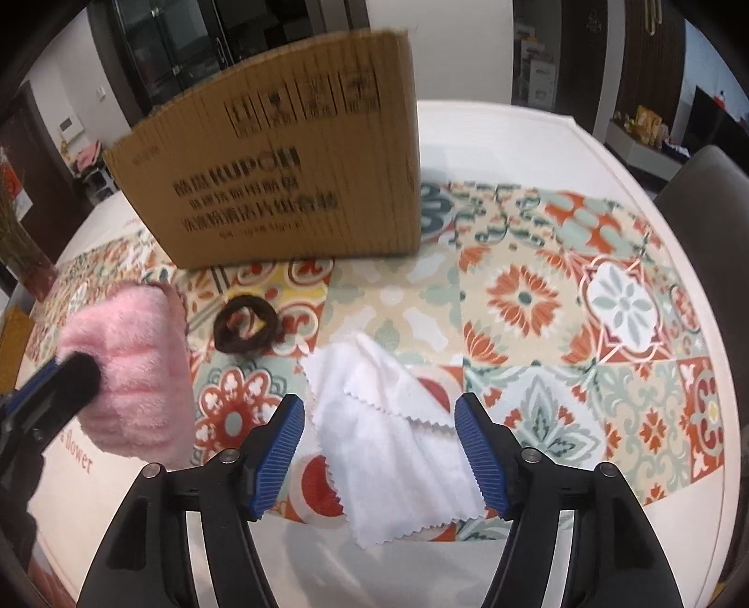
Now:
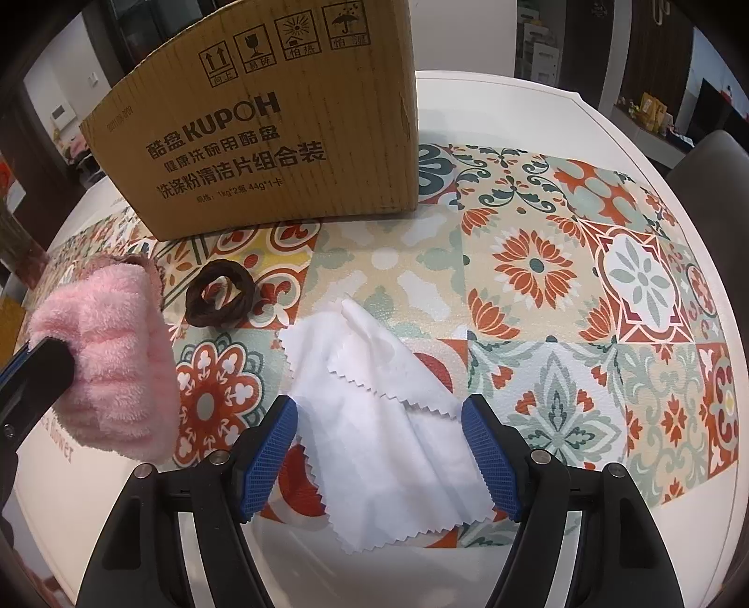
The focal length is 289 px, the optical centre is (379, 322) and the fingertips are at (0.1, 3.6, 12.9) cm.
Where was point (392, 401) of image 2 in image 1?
[398, 418]
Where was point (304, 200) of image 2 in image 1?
[319, 241]
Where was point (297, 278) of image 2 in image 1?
[315, 311]
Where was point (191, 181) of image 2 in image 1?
[214, 218]
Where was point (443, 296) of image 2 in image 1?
[442, 328]
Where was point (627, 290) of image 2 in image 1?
[608, 315]
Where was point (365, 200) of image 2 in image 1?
[374, 242]
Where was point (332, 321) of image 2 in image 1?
[346, 350]
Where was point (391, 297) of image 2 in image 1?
[397, 330]
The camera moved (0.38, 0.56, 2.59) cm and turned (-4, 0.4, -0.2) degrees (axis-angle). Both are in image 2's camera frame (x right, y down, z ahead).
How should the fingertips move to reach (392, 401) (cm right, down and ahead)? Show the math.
In image 1: (398, 418)
Lens distortion: small
With the camera's turn undone = (398, 418) rotated by (4, -0.4, 0.2) degrees = (395, 396)
Parallax in y = 396 − 401 = -5 px, too small to triangulate
Estimated depth ≈ 12.3 cm
Right of the camera = (x − centre x) × depth ÷ focal length = (392 − 379) × 12.3 ÷ 289 = 0.6 cm
Down from the camera = (y − centre y) × depth ÷ focal length = (401 − 322) × 12.3 ÷ 289 = 3.4 cm
From the fingertips = (right, down, depth) − fingertips = (0.6, 3.4, 12.3) − (0.1, 3.6, 12.9) = (0.5, -0.2, -0.6) cm
Would the fingertips close on that exact spot? yes
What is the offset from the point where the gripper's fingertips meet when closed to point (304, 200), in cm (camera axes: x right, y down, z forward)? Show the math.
In image 1: (319, 241)
Lens distortion: too large to triangulate
Estimated depth ≈ 16.6 cm
Right of the camera ≈ -4.7 cm
Down from the camera ≈ -7.7 cm
From the fingertips = (right, down, depth) − fingertips = (-4.7, -7.7, 16.6) − (0.1, 3.6, 12.9) = (-4.8, -11.3, 3.7) cm
Would the fingertips close on that exact spot? no
